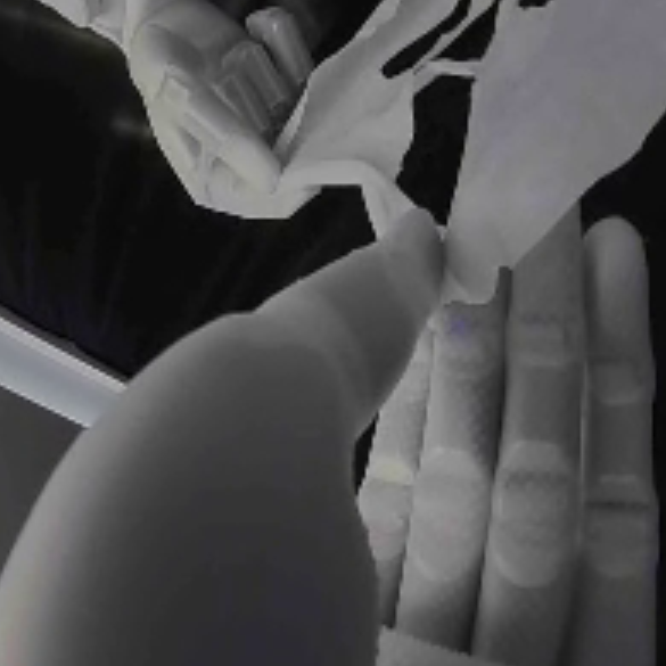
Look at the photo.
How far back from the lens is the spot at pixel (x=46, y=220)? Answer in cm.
122.3cm.

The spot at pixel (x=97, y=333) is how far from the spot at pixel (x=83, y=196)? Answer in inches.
16.7in.

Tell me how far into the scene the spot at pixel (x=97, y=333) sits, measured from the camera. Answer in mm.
1467mm.

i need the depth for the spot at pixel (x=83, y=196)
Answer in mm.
1200mm.

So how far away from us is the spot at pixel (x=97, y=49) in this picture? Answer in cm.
98.6cm.

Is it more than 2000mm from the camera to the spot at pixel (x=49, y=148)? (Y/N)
N.

